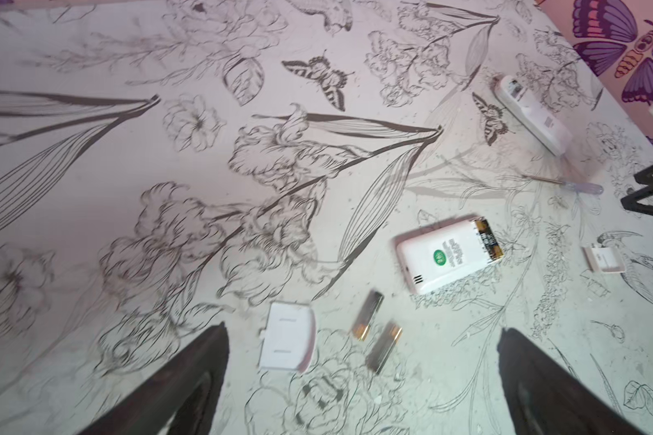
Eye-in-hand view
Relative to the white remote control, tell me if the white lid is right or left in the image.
left
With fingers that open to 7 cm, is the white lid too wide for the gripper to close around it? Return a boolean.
False
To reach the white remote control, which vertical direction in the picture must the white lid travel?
up
